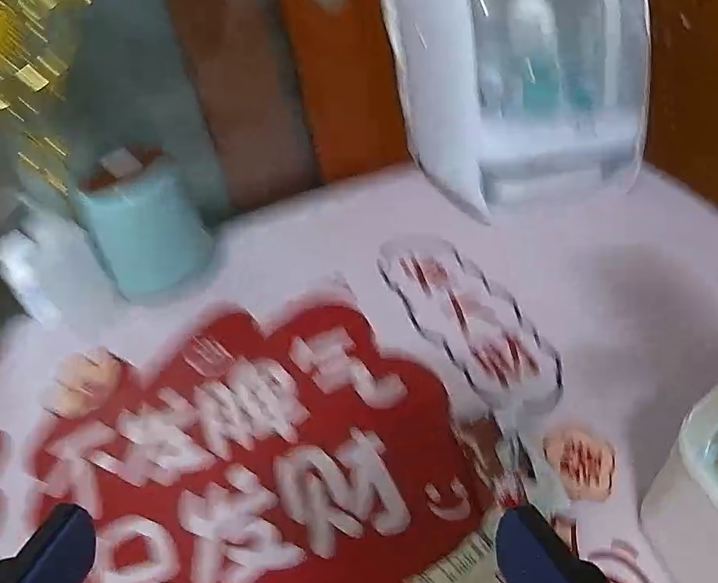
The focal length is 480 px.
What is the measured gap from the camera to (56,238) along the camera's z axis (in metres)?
0.374

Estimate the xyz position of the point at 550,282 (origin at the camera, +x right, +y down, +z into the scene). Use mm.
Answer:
(173, -13, 411)

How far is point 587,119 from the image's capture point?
42.4 centimetres

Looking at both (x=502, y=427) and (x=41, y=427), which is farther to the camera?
(x=41, y=427)

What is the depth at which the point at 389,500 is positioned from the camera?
0.272m

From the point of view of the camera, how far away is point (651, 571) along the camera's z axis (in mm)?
212

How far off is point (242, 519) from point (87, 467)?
140mm

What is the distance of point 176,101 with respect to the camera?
1.592ft

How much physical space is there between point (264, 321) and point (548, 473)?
0.259 meters

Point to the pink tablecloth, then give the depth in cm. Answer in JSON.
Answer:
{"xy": [606, 282], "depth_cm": 40.5}

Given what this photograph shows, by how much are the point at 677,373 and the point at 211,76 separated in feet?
1.757

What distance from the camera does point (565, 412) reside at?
308 millimetres

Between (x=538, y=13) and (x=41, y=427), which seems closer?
(x=41, y=427)

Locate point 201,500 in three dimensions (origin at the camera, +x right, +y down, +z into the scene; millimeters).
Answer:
(-102, 136, 280)

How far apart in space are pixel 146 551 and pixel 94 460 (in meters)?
0.097

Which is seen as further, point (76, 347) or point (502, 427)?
point (76, 347)

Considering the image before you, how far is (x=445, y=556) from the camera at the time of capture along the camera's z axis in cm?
24.2

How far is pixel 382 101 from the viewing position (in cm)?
55.1
